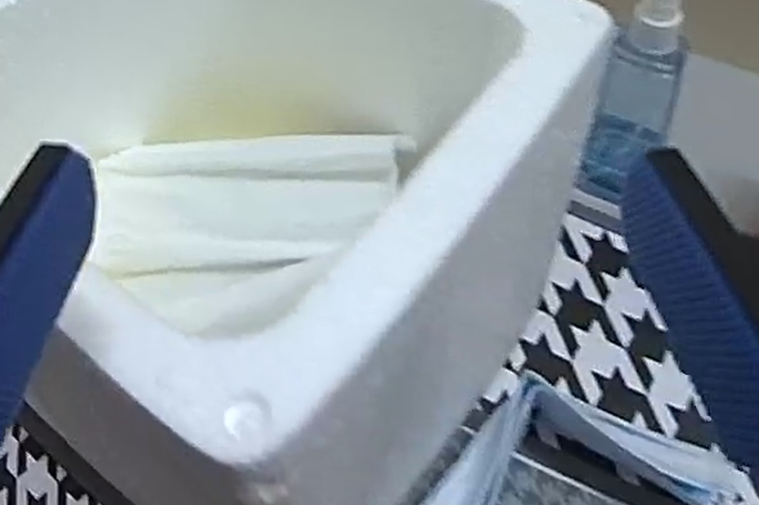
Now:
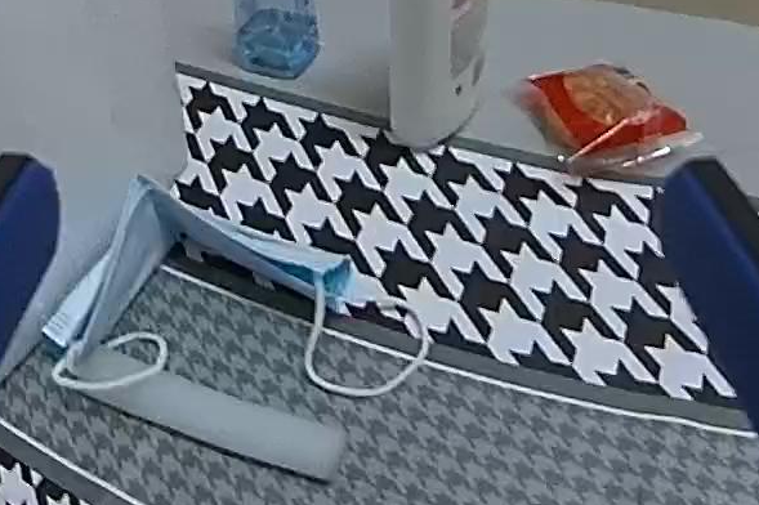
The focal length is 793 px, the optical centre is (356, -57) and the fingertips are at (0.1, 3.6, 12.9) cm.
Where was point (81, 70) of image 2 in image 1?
[504, 270]
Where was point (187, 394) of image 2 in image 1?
out of view
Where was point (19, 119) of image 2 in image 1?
[445, 357]
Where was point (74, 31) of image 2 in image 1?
[515, 232]
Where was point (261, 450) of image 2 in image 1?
out of view
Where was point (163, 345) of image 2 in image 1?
out of view
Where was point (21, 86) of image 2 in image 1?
[454, 323]
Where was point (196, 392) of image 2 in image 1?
out of view
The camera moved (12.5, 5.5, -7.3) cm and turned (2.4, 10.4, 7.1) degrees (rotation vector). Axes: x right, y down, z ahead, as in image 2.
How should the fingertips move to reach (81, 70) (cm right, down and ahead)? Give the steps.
Same point in image 1: (504, 270)
Lens distortion: too large to triangulate
Depth by eye: about 29.5 cm
Right of the camera: about -10.8 cm
Down from the camera: about 5.0 cm
Offset = (right, down, depth) - fingertips = (-10.8, 5.0, 29.5) - (0.1, 3.6, 12.9) = (-10.9, 1.4, 16.6) cm
Between the fingers? no
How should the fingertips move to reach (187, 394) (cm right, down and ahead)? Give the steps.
Same point in image 1: out of view, so can't triangulate
Depth by eye: about 25.7 cm
Right of the camera: about -6.3 cm
Down from the camera: about 16.9 cm
Offset = (right, down, depth) - fingertips = (-6.3, 16.9, 25.7) - (0.1, 3.6, 12.9) = (-6.4, 13.3, 12.8) cm
Between the fingers? no
